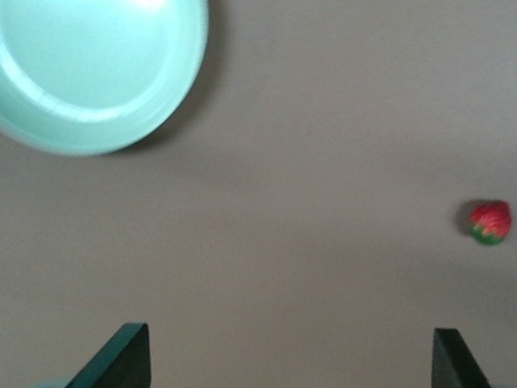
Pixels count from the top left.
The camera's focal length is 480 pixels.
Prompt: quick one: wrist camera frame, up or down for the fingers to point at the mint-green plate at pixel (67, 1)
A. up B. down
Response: A

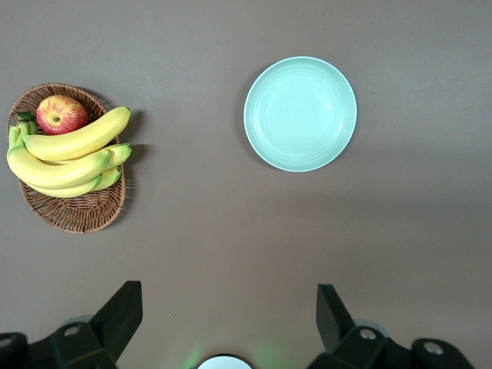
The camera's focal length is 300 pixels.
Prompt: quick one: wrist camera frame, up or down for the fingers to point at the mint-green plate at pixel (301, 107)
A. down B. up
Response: B

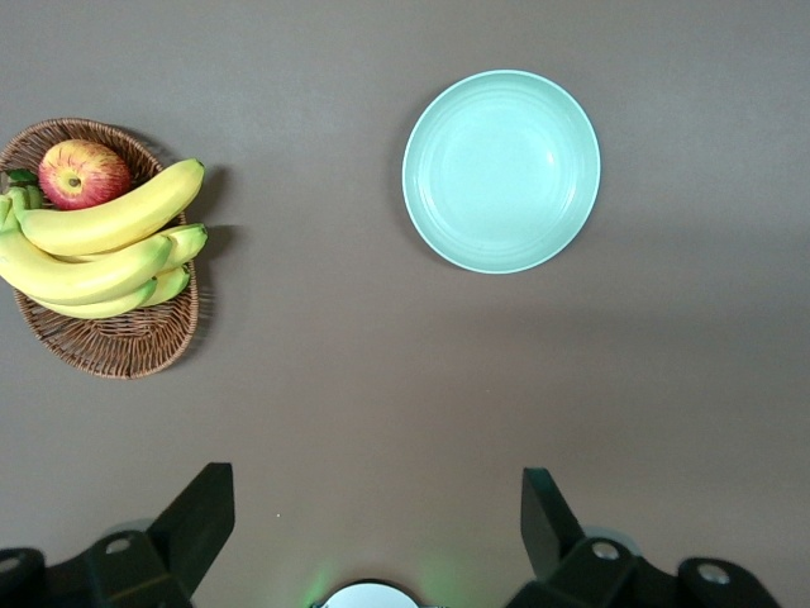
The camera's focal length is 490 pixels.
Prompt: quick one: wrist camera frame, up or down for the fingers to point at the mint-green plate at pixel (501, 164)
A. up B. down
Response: A

